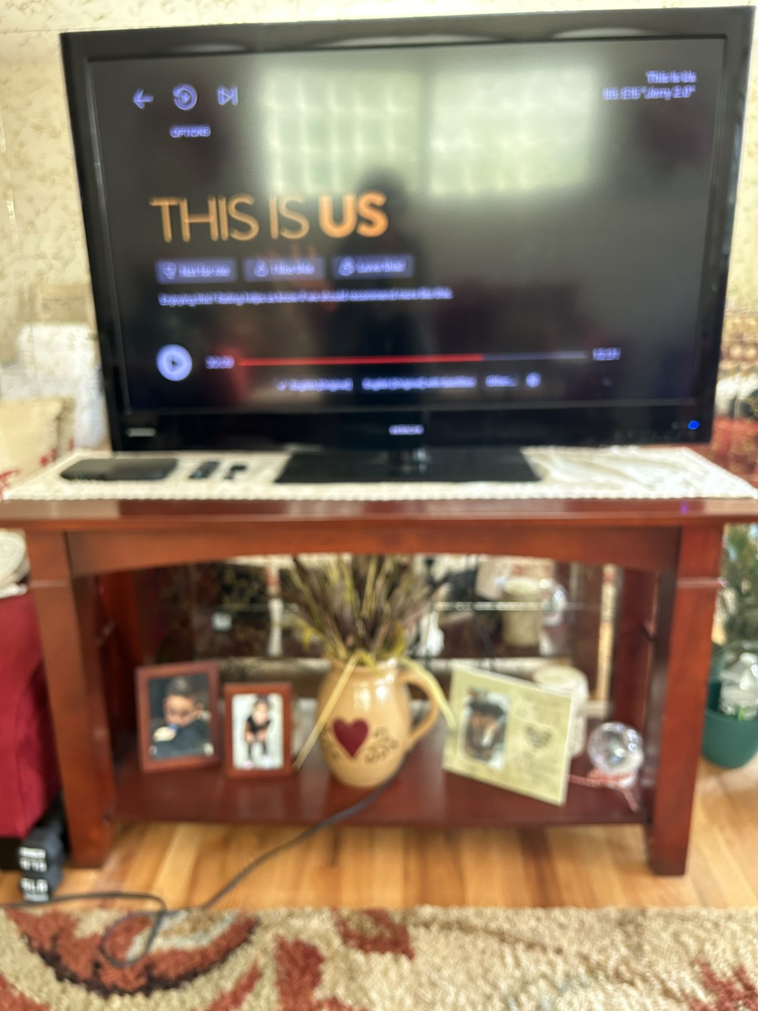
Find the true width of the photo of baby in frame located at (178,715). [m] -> Roughly 0.14 metres
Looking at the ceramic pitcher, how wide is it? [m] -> Roughly 0.22 metres
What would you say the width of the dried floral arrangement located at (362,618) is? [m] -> Roughly 0.23 metres
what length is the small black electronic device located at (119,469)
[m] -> Roughly 0.19 metres
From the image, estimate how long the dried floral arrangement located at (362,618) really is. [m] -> Roughly 0.35 metres
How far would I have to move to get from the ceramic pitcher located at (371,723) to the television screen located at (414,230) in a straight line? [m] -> Roughly 0.81 metres
